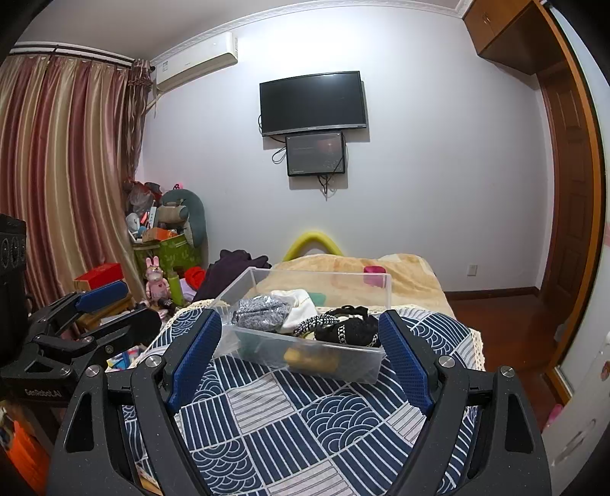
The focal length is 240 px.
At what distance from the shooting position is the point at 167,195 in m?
1.78

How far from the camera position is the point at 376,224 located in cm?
157.2

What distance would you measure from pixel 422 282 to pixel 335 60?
158.4 centimetres

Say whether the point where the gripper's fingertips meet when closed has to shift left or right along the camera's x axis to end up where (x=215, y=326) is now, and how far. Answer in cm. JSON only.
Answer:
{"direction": "left", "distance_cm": 4.1}

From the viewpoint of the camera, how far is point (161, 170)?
1.83m

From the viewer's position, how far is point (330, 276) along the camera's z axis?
386mm

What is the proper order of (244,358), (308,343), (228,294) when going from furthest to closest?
(228,294) → (244,358) → (308,343)

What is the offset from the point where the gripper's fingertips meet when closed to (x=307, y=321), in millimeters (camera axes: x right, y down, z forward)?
(12, 48, 158)

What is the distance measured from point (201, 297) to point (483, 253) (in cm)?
191.0

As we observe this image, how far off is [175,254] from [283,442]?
5.432 feet

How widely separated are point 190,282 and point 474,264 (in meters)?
1.98

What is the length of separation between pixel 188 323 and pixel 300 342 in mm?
273

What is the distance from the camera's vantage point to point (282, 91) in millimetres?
1367

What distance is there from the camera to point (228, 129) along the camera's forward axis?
1598 millimetres

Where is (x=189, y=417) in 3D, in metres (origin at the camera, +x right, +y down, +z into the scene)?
(-0.141, 0.213, 0.229)

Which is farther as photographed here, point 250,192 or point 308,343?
point 250,192

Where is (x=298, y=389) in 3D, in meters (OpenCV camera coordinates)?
(0.001, 0.171, 0.263)

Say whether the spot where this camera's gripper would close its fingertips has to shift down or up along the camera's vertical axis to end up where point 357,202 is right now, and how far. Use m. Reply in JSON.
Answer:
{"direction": "up", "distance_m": 0.387}

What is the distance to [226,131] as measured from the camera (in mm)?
1603

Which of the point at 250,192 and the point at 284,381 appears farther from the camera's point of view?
the point at 250,192

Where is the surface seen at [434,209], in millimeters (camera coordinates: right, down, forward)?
(953, -307, 1434)

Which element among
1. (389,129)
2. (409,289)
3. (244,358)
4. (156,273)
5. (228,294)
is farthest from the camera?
(389,129)

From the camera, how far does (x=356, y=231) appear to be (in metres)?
1.62

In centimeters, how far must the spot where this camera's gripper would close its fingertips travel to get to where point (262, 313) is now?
18.1

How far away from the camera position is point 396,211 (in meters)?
1.51

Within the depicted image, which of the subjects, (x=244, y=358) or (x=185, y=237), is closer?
(x=244, y=358)

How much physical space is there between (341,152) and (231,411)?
58.88 inches
